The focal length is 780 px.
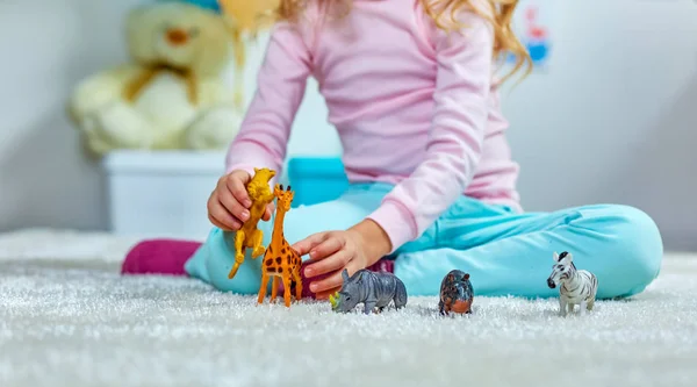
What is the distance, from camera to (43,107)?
2.25 metres

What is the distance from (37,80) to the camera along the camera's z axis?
223cm

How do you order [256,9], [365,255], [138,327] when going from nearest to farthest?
[138,327]
[365,255]
[256,9]

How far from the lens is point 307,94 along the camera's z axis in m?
2.19

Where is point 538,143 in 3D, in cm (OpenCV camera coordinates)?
(51, -13, 210)

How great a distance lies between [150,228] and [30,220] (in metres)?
0.50

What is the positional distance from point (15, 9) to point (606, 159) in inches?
66.8

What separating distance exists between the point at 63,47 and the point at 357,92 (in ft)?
4.83

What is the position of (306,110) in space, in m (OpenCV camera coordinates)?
(-0.12, -0.23, 2.18)

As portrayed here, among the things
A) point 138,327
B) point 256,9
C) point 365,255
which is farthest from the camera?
point 256,9

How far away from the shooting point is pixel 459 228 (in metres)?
1.00

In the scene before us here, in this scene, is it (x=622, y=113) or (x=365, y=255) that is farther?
(x=622, y=113)

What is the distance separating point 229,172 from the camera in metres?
0.96

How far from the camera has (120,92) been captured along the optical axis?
2061mm

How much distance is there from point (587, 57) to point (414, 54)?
3.89 ft

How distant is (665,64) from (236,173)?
1539mm

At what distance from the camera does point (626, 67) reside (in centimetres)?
205

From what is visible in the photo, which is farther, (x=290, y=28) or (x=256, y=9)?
(x=256, y=9)

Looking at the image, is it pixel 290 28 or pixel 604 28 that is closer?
pixel 290 28

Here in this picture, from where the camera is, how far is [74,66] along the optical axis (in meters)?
2.25

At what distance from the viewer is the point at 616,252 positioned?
2.87ft

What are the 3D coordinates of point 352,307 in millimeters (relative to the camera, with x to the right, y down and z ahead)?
(4, 102, 703)

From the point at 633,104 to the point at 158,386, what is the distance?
1.87 metres
